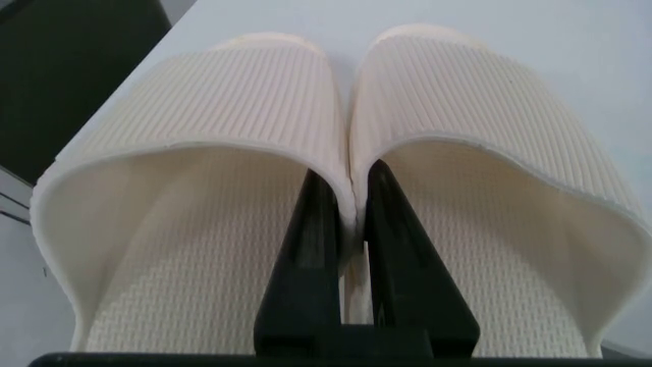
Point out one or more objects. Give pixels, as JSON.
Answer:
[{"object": "cream slippers", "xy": [255, 153]}]

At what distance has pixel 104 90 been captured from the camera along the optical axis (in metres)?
0.494

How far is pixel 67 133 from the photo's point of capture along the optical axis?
18.02 inches
